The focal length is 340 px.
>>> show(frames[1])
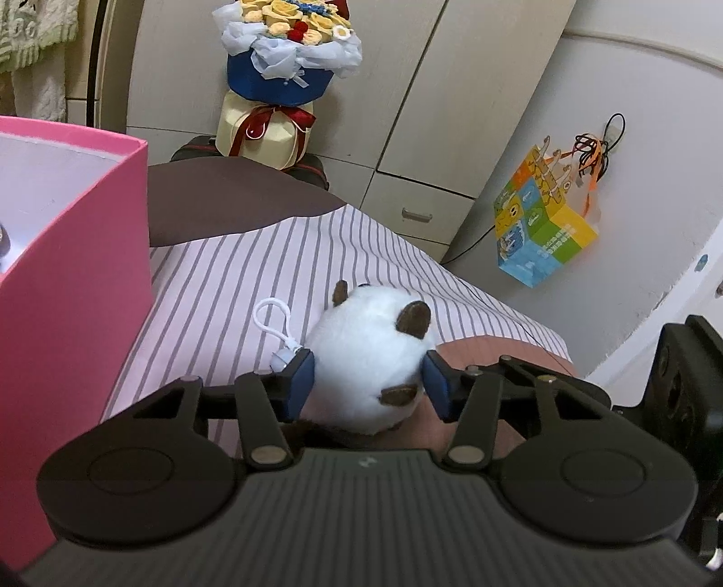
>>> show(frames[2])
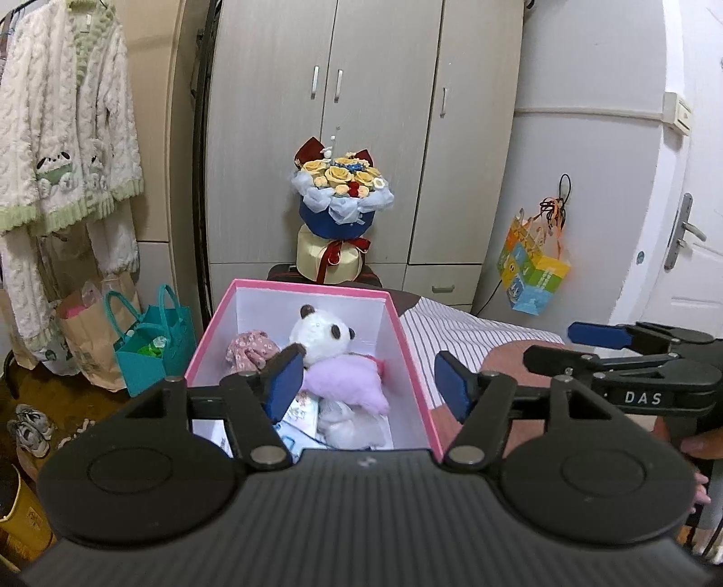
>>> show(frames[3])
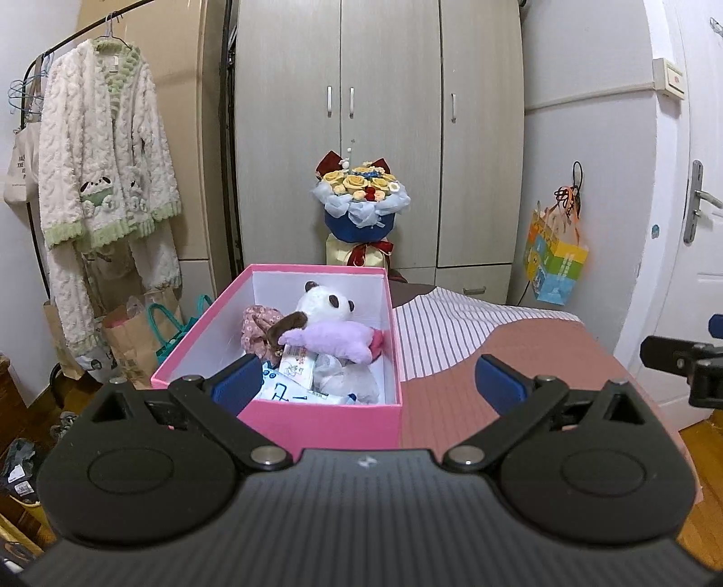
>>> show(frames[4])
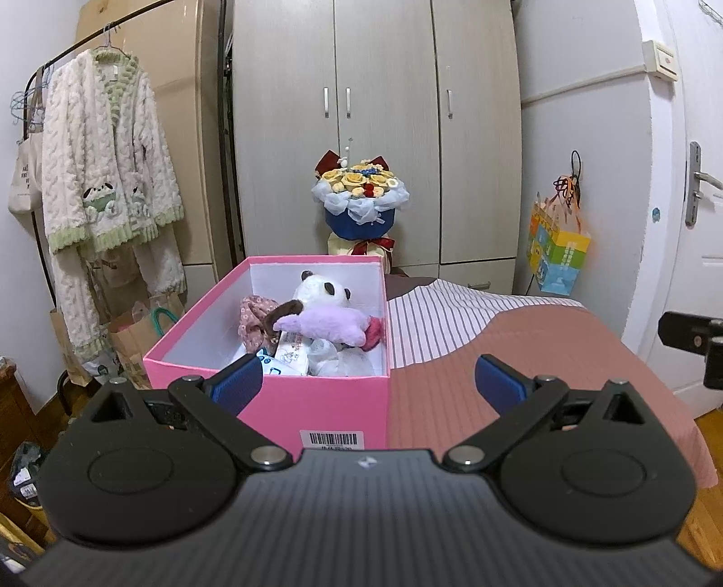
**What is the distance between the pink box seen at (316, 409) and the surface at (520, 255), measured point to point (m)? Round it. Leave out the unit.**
1.26

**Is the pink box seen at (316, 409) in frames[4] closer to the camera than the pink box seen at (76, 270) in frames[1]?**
No

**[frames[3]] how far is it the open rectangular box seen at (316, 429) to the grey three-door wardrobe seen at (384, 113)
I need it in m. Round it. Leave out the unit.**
1.05

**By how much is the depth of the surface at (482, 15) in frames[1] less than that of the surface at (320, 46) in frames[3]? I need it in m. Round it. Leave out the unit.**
0.31

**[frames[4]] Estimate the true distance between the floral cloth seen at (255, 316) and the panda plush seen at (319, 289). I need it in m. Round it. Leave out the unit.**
0.09

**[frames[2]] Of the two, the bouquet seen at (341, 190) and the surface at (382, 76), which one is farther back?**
surface at (382, 76)

